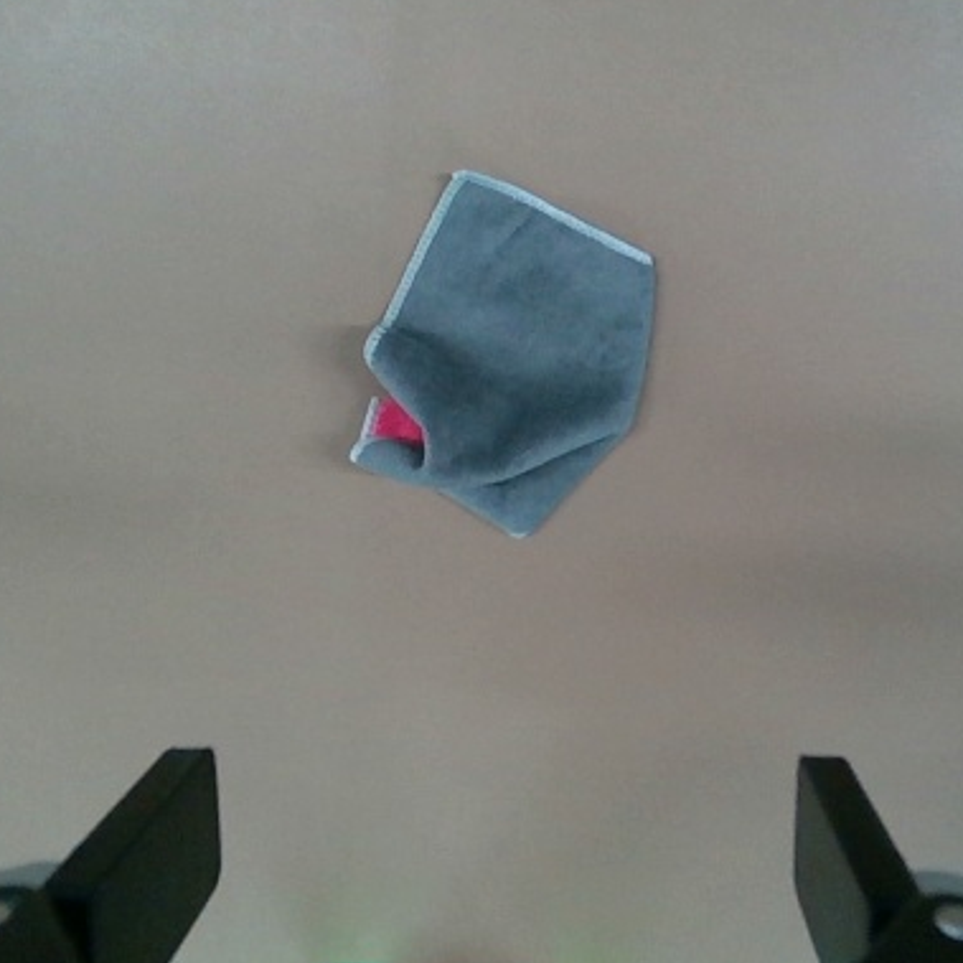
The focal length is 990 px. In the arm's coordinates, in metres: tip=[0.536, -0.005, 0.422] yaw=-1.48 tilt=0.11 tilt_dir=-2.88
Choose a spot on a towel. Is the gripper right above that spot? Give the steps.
Towel: pixel (524, 354)
Where the gripper would land: (540, 359)
Gap right in the picture ≈ -0.009 m
Gap up in the picture ≈ 0.003 m
Picture right, in the arm's axes = (cos(yaw), sin(yaw)) = (cos(-1.48), sin(-1.48)) = (0.091, -0.996)
Picture up, in the arm's axes = (-sin(yaw), cos(yaw)) = (0.996, 0.091)
Move = gap right × picture right + gap up × picture up = -0.009 × (0.091, -0.996) + 0.003 × (0.996, 0.091) = (0.002, 0.009) m
Target = tip + move = (0.536, -0.005) + (0.002, 0.009) = (0.538, 0.004) m
Length of the move = √(0.002² + 0.009²) = 0.009 m
Lined up (within 0.02 m)? 0.009 < 0.02, so yes
